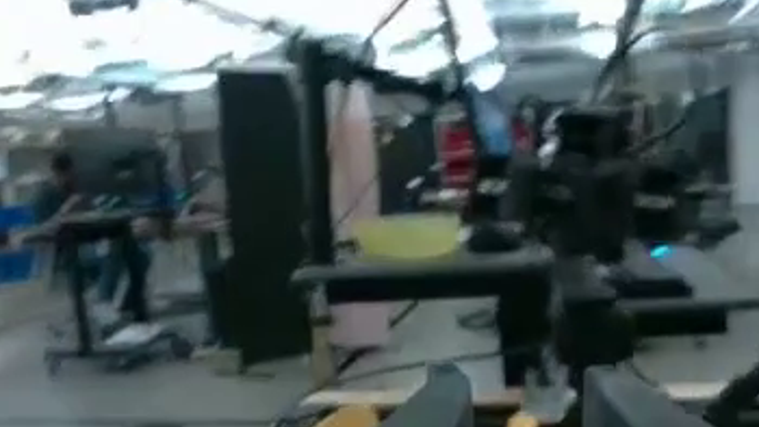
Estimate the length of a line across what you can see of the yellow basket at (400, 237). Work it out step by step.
Real size ≈ 19.6 cm
Opposite edges: (354, 237), (458, 237)
Size in the image = 458 - 354 = 104 px
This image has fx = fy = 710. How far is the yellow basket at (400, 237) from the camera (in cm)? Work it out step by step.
Depth = focal length * real size / size in the image = 710 * 19.6 / 104 = 133.8 cm
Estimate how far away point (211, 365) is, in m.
4.363
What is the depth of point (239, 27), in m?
4.886
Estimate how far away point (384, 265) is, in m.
1.212
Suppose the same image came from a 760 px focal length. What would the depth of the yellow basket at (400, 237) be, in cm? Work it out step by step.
Depth = focal length * real size / size in the image = 760 * 19.6 / 104 = 143.2 cm
